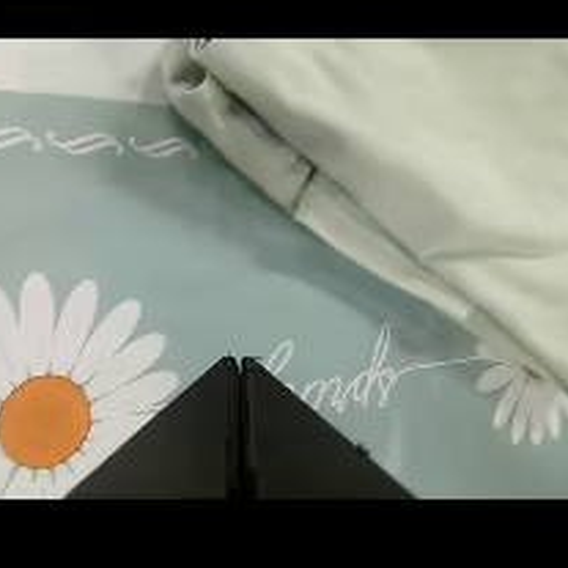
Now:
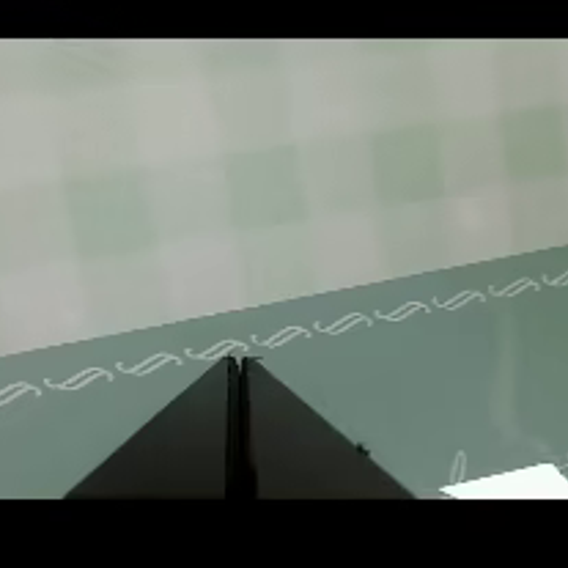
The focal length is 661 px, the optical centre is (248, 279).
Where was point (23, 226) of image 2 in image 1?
out of view
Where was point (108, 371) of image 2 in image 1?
[38, 137]
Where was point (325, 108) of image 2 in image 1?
out of view
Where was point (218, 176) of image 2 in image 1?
out of view
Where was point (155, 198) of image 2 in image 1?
out of view
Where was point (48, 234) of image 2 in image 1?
out of view
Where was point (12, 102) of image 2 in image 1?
out of view
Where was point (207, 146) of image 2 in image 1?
out of view
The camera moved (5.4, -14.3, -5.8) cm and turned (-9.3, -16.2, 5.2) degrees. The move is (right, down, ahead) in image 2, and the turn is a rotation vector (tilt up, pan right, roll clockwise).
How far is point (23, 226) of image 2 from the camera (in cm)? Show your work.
Same point in image 1: out of view, so can't triangulate
Depth by eye ≈ 30.9 cm
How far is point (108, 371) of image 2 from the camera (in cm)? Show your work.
Same point in image 1: (38, 137)
Lens distortion: small
Corrected for the turn = (38, 137) rotated by (9.3, 16.2, -5.2) degrees = (210, 41)
Shift in y = 41 - 371 = -330 px
Pixels from centre = 41 - 279 = -238 px
Depth = (focal length · move down - pixels from centre · move ahead) / shift = (661 · (-14.3) - (-238) · (-5.8)) / (-330) = (-9452.3 - 1380.4) / (-330) = -10832.7 / (-330) = 32.8 cm
